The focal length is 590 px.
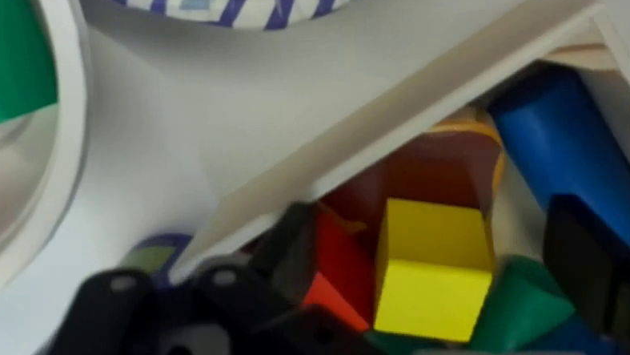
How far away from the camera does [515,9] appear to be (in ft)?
0.637

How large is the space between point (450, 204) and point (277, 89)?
0.073m

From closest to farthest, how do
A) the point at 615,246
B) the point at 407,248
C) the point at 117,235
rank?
1. the point at 615,246
2. the point at 407,248
3. the point at 117,235

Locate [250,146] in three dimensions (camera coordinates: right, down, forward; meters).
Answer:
(-0.024, -0.012, 0.218)

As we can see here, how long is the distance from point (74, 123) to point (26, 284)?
0.391ft

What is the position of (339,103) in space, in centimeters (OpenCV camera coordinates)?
(0.9, -2.7, 21.1)

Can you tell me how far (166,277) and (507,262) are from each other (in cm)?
11.9

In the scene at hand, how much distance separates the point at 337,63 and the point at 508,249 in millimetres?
94

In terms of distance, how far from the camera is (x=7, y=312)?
24.7 cm

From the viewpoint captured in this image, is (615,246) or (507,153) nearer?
(615,246)

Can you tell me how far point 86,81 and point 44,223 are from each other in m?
0.042

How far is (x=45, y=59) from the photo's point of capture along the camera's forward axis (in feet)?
0.599

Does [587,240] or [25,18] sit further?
[25,18]

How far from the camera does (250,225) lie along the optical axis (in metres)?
0.164

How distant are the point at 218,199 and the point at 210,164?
1.4 centimetres

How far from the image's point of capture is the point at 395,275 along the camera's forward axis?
0.575 ft

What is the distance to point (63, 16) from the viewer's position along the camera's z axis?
0.146 meters

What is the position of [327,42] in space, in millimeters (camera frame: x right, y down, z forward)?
(4, -48, 205)

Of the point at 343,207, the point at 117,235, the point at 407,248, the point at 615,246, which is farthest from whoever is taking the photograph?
the point at 117,235

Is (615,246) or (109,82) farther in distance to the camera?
(109,82)

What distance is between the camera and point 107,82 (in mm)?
215

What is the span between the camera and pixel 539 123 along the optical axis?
17.8cm

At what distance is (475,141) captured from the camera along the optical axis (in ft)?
0.622
